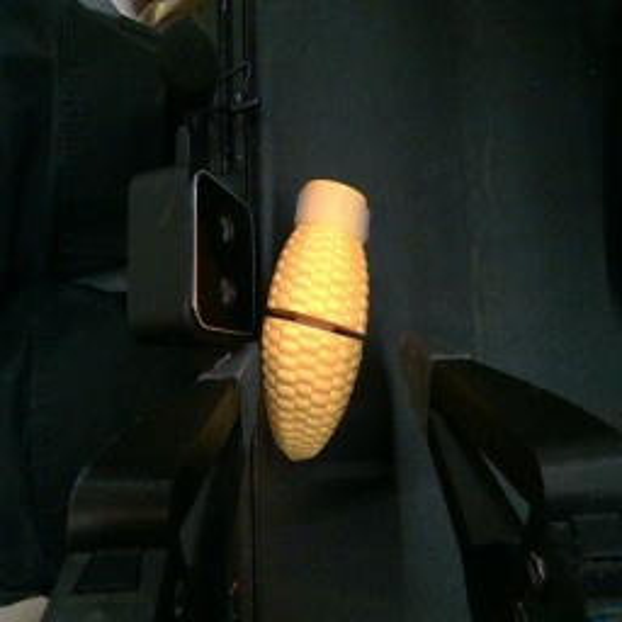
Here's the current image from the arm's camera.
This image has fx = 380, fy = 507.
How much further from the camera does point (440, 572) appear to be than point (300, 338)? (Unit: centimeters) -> Close to 2.0 centimeters.
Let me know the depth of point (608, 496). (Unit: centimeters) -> 7.1 centimeters from the camera.
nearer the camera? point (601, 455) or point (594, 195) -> Should be point (601, 455).
